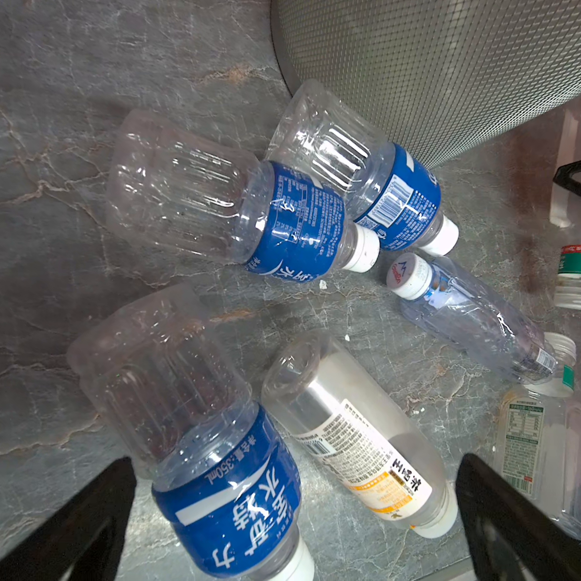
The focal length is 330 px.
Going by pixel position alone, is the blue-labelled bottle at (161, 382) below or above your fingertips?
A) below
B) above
B

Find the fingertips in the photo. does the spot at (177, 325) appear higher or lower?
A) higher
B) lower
A

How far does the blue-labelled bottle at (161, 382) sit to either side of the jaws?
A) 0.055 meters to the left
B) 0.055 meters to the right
A

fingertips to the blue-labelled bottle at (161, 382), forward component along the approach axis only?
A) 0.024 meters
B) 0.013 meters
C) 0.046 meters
C

